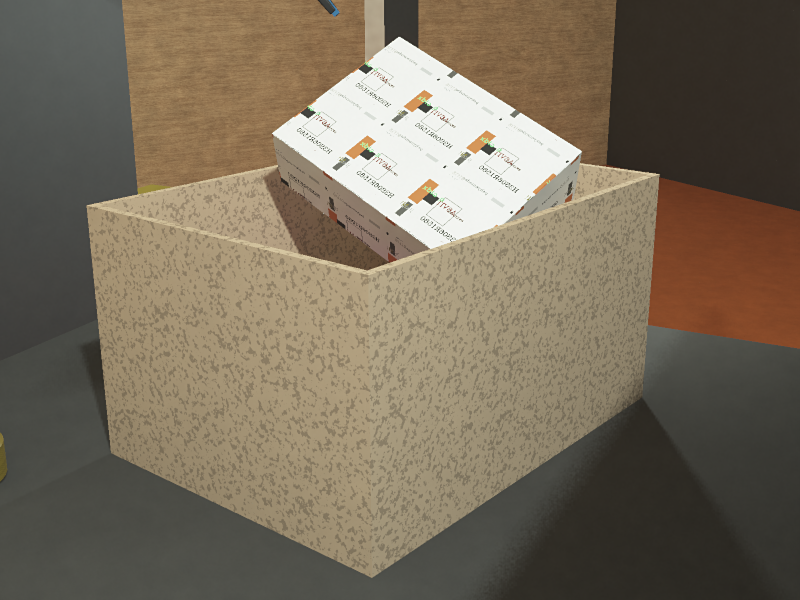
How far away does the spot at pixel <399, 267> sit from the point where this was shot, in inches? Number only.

27.0

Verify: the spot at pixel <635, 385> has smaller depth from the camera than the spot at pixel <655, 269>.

Yes

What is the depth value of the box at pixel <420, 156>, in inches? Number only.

34.5

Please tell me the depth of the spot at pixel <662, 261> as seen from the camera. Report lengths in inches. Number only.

147.6

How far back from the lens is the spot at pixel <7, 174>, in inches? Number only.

51.7

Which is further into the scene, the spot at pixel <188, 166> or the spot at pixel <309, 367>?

spot at pixel <188, 166>

